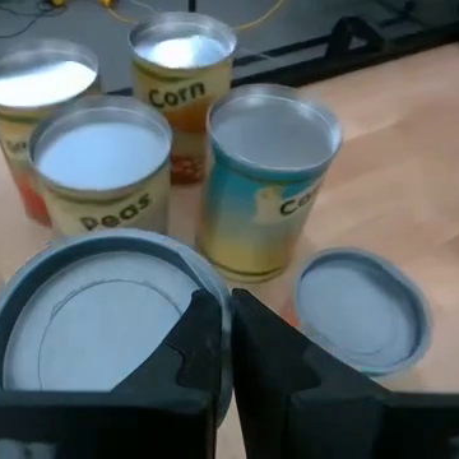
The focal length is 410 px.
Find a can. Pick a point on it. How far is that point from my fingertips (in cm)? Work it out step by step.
Where the fingertips would meet: at (220, 305), depth ≈ 11.0 cm
Can: at (276, 134), depth ≈ 21.1 cm
Ahead = object depth − fingertip depth = 21.1 − 11.0 = 10.1 cm
Right of the fingertips ≈ 3.8 cm
Down from the fingertips ≈ -7.0 cm
Total distance = √(ahead² + right² + down²) = √(10.1² + 3.8² + (-7.0)²) = 12.9 cm
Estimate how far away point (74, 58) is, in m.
0.244
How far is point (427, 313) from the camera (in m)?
0.202
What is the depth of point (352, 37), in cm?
54.0
